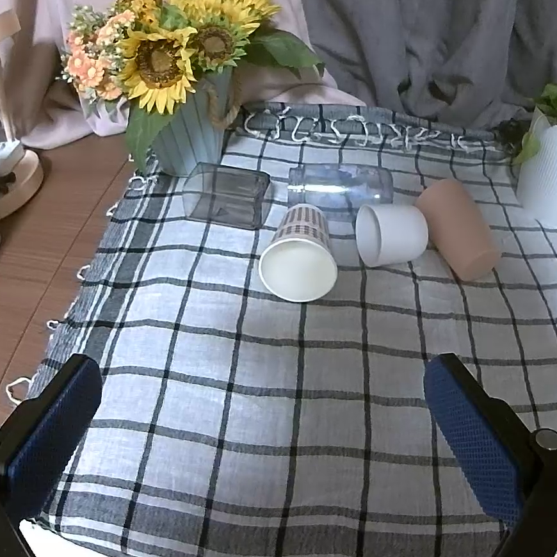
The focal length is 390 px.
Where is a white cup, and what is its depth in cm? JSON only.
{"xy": [392, 234], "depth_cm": 38.7}
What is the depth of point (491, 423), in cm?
6.9
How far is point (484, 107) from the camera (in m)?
0.545
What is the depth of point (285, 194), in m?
0.522
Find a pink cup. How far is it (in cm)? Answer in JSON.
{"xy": [460, 230], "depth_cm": 39.3}
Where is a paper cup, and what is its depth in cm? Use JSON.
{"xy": [299, 253], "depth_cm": 36.2}
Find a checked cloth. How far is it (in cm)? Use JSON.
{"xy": [267, 387], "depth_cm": 32.7}
